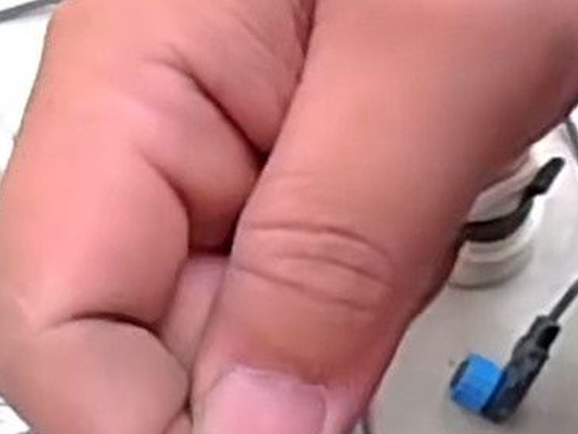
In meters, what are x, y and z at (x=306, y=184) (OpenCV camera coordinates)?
(0.002, -0.004, 0.141)

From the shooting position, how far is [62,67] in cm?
14.9

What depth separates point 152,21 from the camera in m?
0.146

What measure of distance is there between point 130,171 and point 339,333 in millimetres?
31

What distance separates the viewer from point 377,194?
0.141 metres

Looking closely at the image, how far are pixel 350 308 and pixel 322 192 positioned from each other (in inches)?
0.56

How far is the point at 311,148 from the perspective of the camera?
0.142m

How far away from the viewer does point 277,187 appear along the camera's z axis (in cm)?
14.4

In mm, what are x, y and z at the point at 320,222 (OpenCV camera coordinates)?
(4, 1, 140)

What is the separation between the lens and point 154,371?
145 millimetres

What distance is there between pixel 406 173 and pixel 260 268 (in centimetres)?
2.0

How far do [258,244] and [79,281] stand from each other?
0.072 ft

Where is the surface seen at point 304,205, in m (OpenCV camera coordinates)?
(0.002, -0.001, 0.141)

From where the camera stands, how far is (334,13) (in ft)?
0.471

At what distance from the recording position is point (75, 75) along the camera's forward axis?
5.79 inches

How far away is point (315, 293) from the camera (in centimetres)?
14.1
